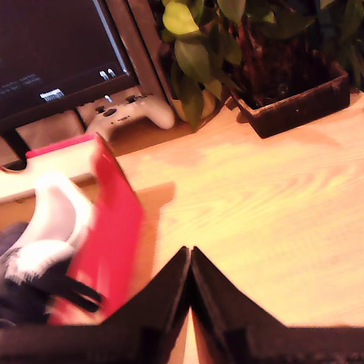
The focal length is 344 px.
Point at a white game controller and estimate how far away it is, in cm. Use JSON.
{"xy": [127, 114], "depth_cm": 57.2}
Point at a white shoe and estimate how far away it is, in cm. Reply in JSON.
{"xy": [51, 220], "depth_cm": 29.5}
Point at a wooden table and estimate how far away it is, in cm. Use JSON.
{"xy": [301, 205], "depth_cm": 33.4}
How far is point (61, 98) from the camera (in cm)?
44.9
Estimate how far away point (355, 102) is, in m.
0.439
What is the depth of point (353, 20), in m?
0.380
